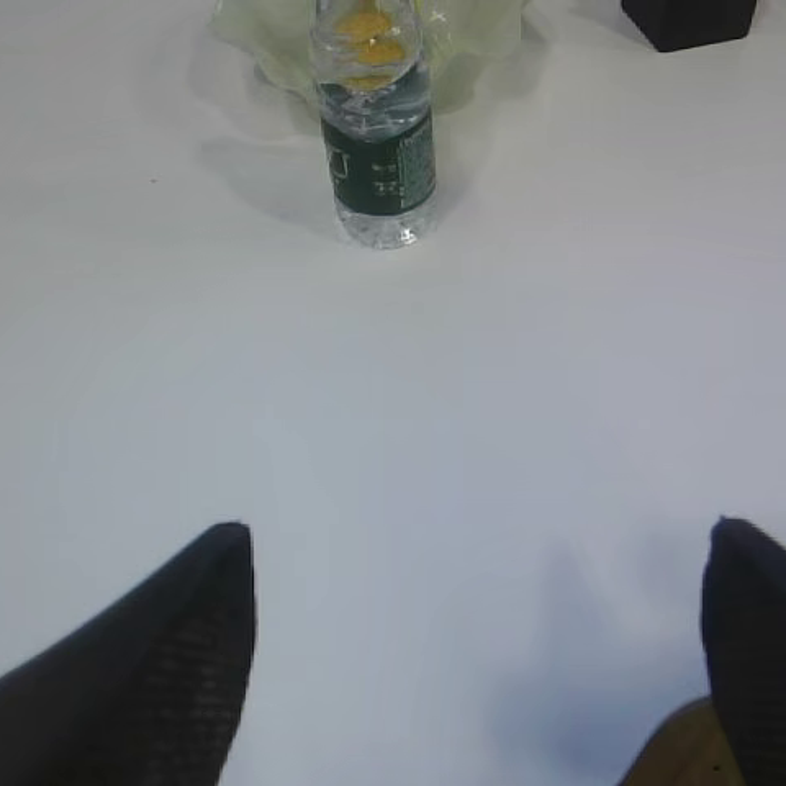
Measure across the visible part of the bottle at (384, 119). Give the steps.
Actual span: about 5.5 cm
Endpoints: (323, 129), (430, 112)
Span in pixels = sqrt((430 - 323)^2 + (129 - 112)^2) = 108 px
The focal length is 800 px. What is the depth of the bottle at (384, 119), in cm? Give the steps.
Distance = focal length * actual span / span in pixels = 800 * 5.5 / 108 = 40.7 cm
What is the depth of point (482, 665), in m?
0.326
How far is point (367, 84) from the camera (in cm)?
38.6
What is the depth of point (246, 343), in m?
0.430
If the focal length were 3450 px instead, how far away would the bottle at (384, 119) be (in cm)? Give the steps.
Distance = focal length * actual span / span in pixels = 3450 * 5.5 / 108 = 175.7 cm
